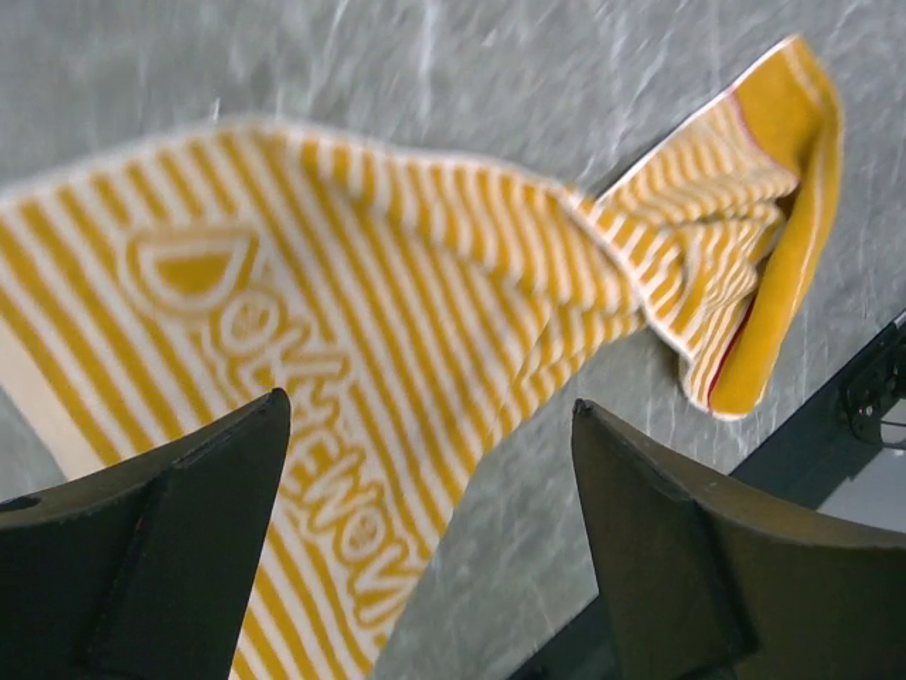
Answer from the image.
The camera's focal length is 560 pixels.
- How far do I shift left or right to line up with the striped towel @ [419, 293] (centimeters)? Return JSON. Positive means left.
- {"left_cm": 1.6}
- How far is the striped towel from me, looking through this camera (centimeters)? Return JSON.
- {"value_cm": 34.6}
